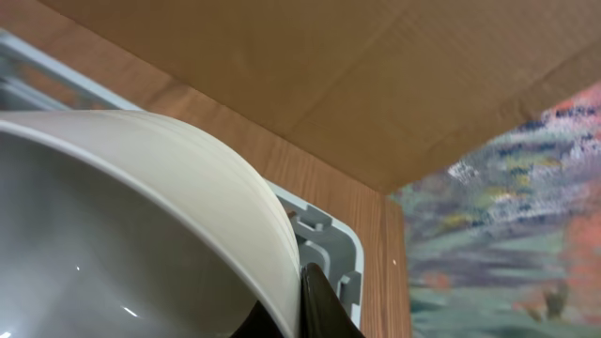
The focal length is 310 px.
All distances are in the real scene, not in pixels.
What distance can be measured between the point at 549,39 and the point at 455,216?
12.76 inches

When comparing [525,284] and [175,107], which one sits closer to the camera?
[175,107]

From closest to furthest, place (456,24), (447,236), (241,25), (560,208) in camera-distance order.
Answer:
(456,24), (241,25), (560,208), (447,236)

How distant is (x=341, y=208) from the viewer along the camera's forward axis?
0.444 metres

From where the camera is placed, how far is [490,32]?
0.977ft

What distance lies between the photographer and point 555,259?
584 millimetres

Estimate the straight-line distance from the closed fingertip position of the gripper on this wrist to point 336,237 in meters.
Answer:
0.203

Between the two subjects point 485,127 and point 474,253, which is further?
point 474,253

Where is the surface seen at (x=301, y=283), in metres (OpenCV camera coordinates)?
(0.001, 0.032, 0.084)

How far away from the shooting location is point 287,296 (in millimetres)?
69

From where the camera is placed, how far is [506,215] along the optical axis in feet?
1.689

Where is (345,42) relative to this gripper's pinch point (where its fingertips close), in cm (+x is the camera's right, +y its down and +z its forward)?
(5.1, -17.0, 23.4)

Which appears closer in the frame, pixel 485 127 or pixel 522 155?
pixel 485 127

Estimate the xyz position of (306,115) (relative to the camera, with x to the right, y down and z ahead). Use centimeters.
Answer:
(1.2, -7.1, 41.2)

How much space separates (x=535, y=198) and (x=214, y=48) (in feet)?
1.709

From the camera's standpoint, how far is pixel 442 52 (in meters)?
0.319

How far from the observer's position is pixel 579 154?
39.9cm

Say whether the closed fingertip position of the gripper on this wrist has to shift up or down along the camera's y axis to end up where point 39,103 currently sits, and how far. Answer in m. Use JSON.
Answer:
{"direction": "up", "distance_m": 0.085}

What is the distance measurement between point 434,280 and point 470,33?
61.3cm

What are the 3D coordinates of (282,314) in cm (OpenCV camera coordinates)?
(-0.3, 3.0, 6.2)

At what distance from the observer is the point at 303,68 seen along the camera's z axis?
36.1 cm

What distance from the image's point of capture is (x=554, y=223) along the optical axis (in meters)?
0.510

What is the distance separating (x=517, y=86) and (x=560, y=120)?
8.8 centimetres

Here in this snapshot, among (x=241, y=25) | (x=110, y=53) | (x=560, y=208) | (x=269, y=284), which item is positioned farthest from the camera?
(x=560, y=208)

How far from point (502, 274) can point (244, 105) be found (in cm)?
65.3

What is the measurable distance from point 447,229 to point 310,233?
38.9cm

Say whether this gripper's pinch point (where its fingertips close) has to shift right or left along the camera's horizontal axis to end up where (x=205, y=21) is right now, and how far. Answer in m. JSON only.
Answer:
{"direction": "left", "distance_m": 0.103}
